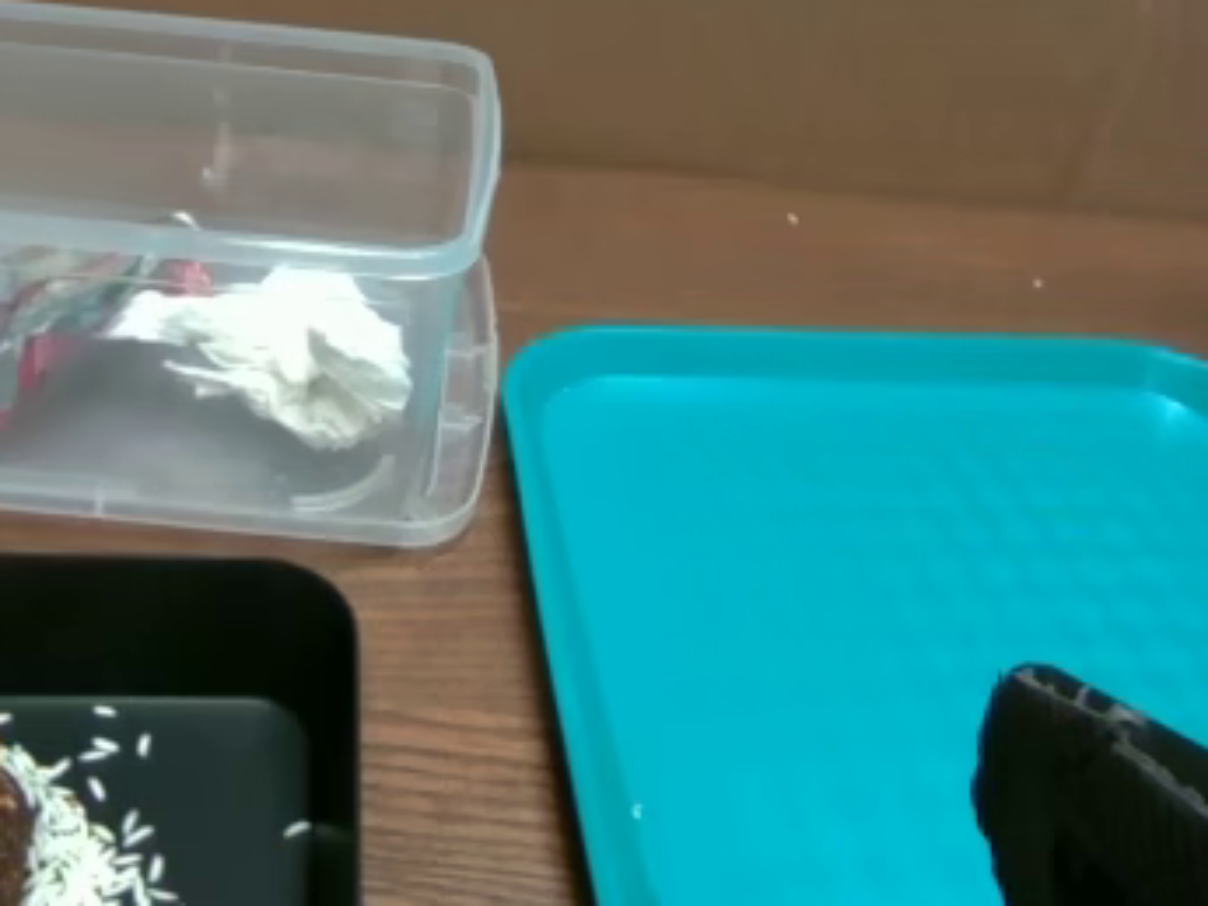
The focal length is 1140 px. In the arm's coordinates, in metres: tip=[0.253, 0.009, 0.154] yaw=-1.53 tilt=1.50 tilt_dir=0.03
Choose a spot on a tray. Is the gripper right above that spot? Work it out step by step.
Tray: at (852, 519)
Spot straight below the gripper: below the image
Error right in the image ≈ 0.150 m
Error up in the image ≈ 0.223 m
Image right, in the arm's axes = (cos(yaw), sin(yaw)) = (cos(-1.53), sin(-1.53)) = (0.041, -0.999)
Image up, in the arm's axes = (-sin(yaw), cos(yaw)) = (0.999, 0.041)
Move = error right × image right + error up × image up = 0.150 × (0.041, -0.999) + 0.223 × (0.999, 0.041) = (0.229, -0.141) m
Target = tip + move = (0.253, 0.009) + (0.229, -0.141) = (0.482, -0.132) m
Distance to move = √(0.229² + (-0.141)²) = 0.269 m
Lined up (within 0.02 m)? 0.269 ≥ 0.02, so no
